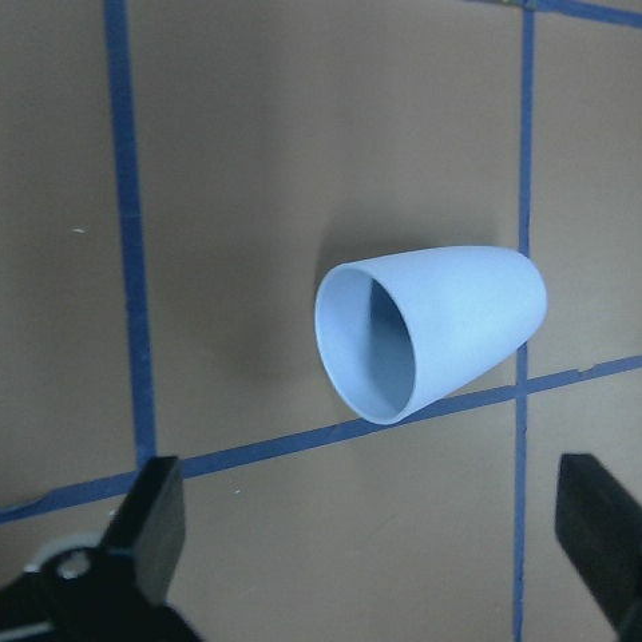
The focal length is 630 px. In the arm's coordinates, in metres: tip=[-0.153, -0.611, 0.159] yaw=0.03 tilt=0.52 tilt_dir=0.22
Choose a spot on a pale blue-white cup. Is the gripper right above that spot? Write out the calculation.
Pale blue-white cup: pixel (412, 324)
Going straight down, the gripper lands at: (191, 368)
Gap right in the image ~ 0.077 m
Gap up in the image ~ 0.024 m
Image right, in the arm's axes = (cos(yaw), sin(yaw)) = (cos(0.03), sin(0.03)) = (1.000, 0.030)
Image up, in the arm's axes = (-sin(yaw), cos(yaw)) = (-0.030, 1.000)
Move = gap right * image right + gap up * image up = 0.077 * (1.000, 0.030) + 0.024 * (-0.030, 1.000) = (0.076, 0.026) m
New position = tip + move = (-0.153, -0.611) + (0.076, 0.026) = (-0.077, -0.585) m
Distance to move = sqrt(0.076**2 + 0.026**2) = 0.080 m
Lined up (within 0.02 m)? 0.080 >= 0.02, so no
